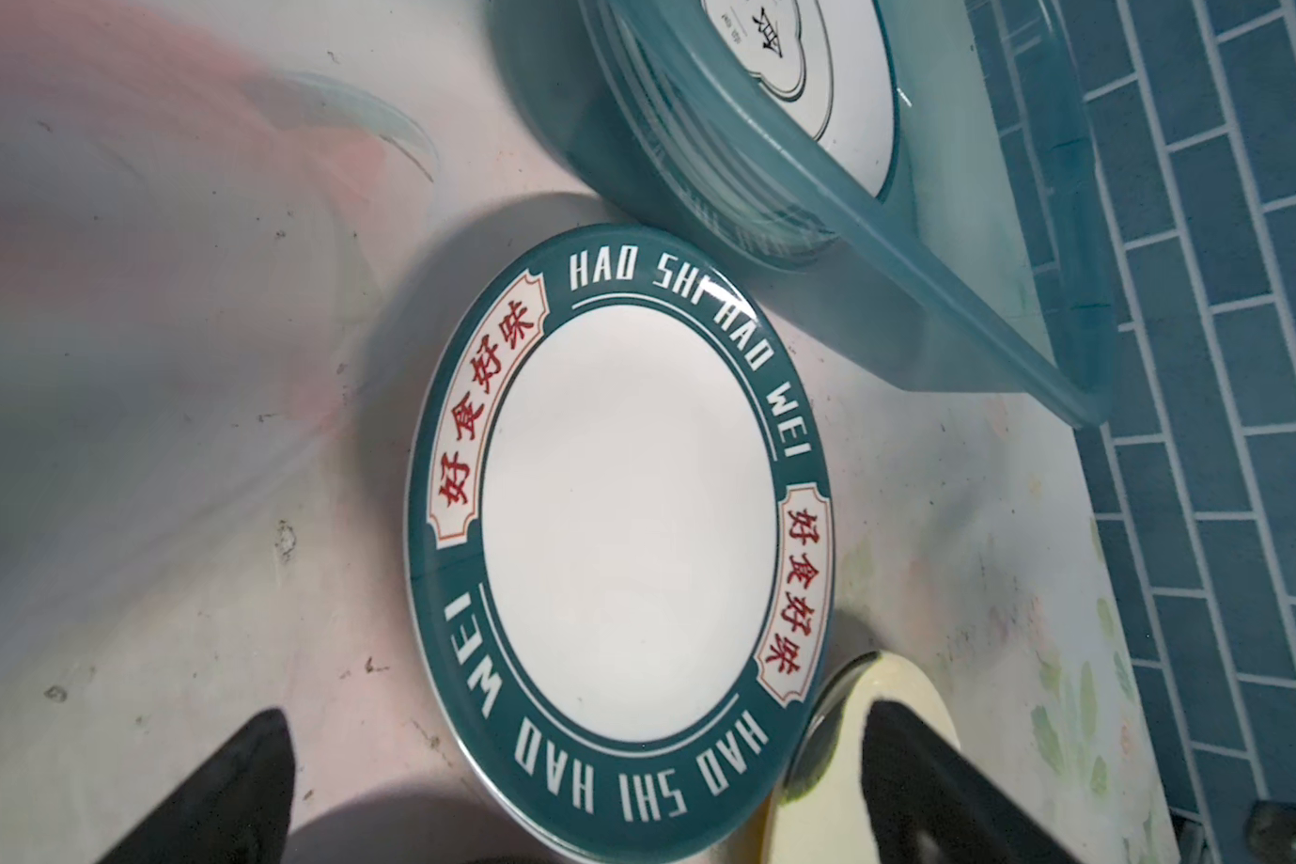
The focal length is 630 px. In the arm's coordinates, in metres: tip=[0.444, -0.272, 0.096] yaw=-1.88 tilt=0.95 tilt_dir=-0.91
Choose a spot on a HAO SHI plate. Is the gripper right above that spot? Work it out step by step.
HAO SHI plate: pixel (621, 489)
Spot straight below the gripper: (362, 665)
Gap right in the picture ≈ 0.084 m
Gap up in the picture ≈ 0.044 m
Picture right, in the arm's axes = (cos(yaw), sin(yaw)) = (cos(-1.88), sin(-1.88)) = (-0.304, -0.953)
Picture up, in the arm's axes = (-sin(yaw), cos(yaw)) = (0.953, -0.304)
Move = gap right × picture right + gap up × picture up = 0.084 × (-0.304, -0.953) + 0.044 × (0.953, -0.304) = (0.016, -0.093) m
Target = tip + move = (0.444, -0.272) + (0.016, -0.093) = (0.460, -0.365) m
Length of the move = √(0.016² + (-0.093)²) = 0.094 m
Lined up (within 0.02 m)? 0.094 ≥ 0.02, so no
